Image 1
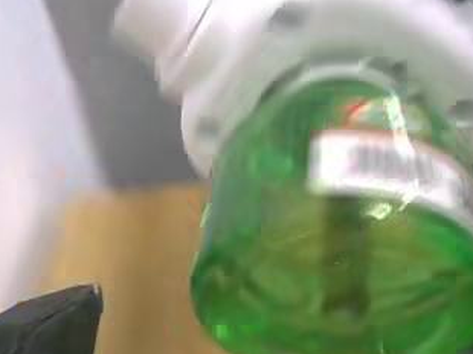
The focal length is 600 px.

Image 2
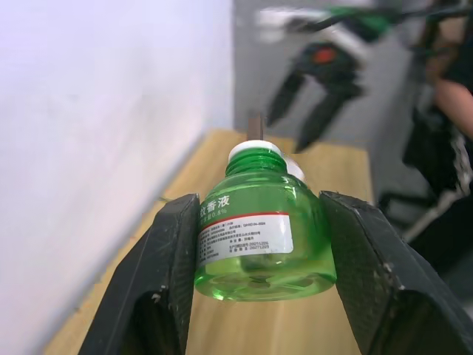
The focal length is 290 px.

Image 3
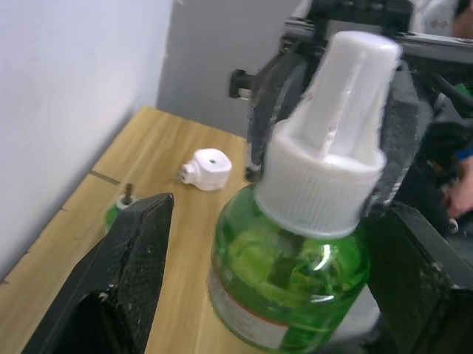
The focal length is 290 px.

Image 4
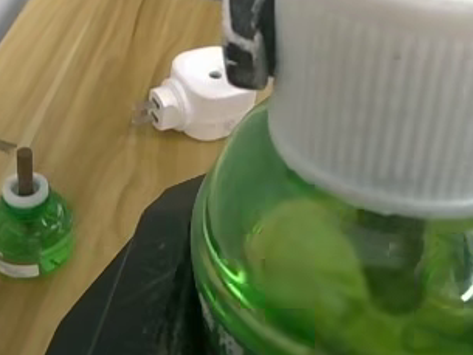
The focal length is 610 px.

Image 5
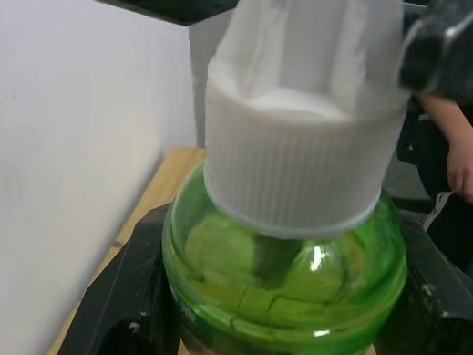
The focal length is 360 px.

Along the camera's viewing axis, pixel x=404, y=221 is 3 inches out.
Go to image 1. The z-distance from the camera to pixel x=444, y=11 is 4 inches.
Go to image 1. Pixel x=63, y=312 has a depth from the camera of 3 inches.
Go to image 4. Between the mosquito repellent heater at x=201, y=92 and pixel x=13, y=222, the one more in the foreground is pixel x=13, y=222.
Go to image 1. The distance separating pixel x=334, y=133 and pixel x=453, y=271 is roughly 1 inch.
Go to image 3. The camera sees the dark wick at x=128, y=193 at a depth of 13 inches.
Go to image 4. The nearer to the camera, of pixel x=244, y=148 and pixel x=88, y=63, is pixel x=244, y=148.
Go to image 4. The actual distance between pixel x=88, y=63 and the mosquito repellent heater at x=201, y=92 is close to 5 inches.
